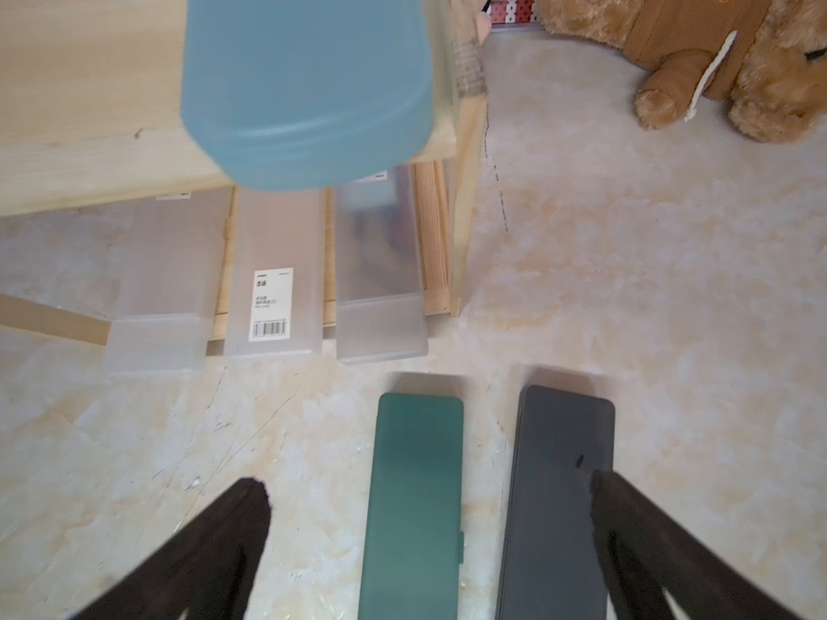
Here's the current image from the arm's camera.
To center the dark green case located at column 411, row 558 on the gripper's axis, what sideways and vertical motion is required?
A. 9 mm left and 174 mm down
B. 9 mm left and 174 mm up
A. 9 mm left and 174 mm down
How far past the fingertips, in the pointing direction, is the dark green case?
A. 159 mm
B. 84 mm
B. 84 mm
